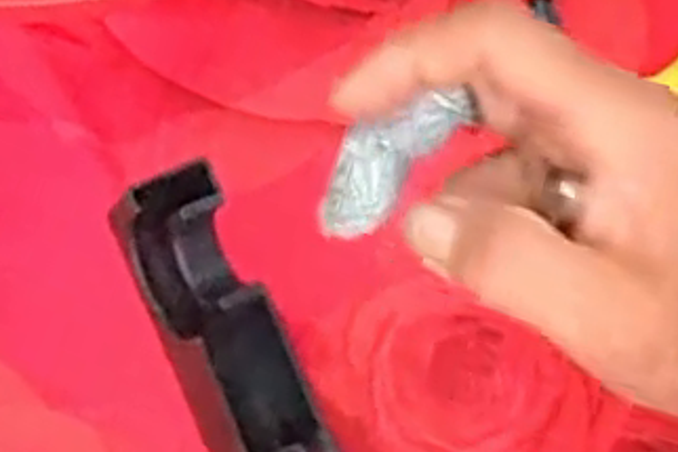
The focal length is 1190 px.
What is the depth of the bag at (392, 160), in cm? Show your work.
Edge pixels: (459, 87), (325, 235)
Real size ≈ 5.0 cm
Size in the image = √((459 - 325)² + (235 - 87)²) = 200 px
Distance = focal length · real size / size in the image = 1190 · 5.0 / 200 = 29.8 cm
